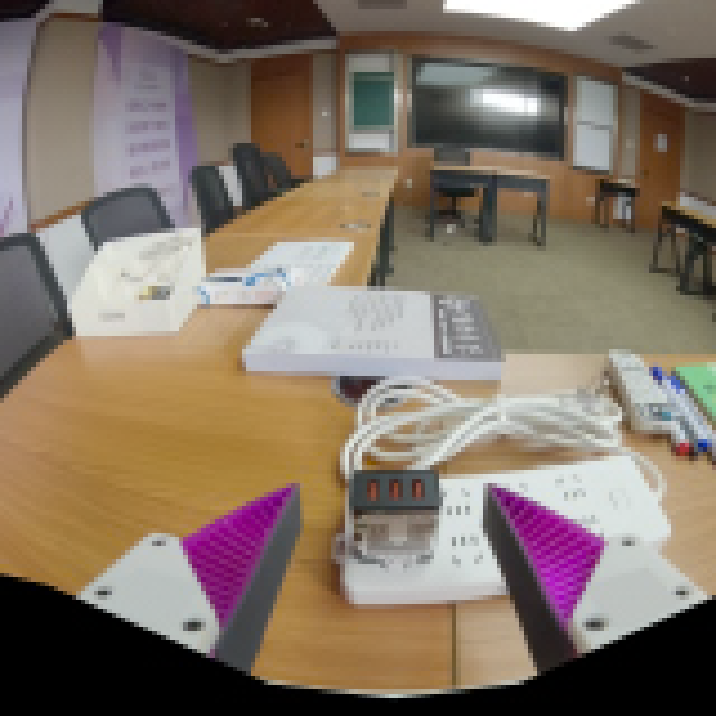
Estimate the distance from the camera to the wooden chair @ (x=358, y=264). I can't find the wooden chair in this picture.
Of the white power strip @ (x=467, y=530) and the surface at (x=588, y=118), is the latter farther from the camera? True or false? true
